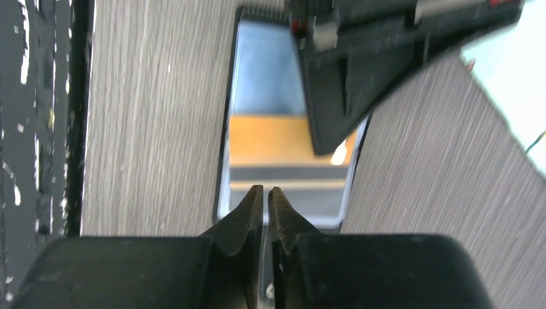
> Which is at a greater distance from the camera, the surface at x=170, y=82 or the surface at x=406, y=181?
The surface at x=406, y=181
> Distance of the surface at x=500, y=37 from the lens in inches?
About 7.7 inches
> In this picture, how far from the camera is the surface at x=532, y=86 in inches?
About 8.3 inches
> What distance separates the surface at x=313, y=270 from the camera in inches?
About 1.3 inches
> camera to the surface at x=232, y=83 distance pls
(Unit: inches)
About 7.2 inches
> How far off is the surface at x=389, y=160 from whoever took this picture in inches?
About 8.6 inches
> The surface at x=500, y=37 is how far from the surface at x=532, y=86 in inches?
About 2.0 inches
